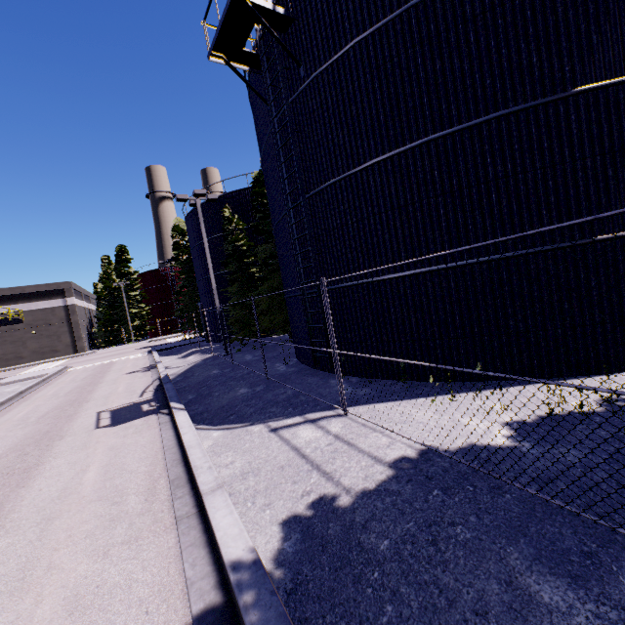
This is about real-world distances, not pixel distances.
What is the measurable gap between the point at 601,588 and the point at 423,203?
7274 millimetres

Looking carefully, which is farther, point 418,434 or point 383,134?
point 383,134

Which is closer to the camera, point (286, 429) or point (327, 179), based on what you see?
point (286, 429)

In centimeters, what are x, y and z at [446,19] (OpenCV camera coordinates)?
(306, -668, 712)

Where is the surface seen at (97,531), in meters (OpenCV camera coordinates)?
(-3.24, 3.30, 4.71)

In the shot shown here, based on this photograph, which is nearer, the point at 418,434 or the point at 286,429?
the point at 418,434

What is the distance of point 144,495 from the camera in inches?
215

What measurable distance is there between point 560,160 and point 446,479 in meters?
7.00

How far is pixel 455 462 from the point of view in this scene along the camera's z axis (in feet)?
15.3

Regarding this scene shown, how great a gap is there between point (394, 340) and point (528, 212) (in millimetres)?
4347

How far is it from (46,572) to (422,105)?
10.9 metres

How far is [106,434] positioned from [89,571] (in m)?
6.01

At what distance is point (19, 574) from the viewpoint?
4102mm

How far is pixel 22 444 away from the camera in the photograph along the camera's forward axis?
9422mm

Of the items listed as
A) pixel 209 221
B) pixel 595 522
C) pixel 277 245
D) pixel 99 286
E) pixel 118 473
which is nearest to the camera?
pixel 595 522

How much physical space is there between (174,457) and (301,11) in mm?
12436

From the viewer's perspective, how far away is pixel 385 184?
8289mm

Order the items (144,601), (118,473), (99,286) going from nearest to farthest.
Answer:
(144,601), (118,473), (99,286)

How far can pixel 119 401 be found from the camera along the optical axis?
1277cm

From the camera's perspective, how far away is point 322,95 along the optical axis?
911cm

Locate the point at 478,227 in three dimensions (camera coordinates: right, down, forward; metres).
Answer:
(3.90, -2.01, 7.37)

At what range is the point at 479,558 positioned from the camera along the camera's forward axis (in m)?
3.12

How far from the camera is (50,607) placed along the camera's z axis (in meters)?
3.51
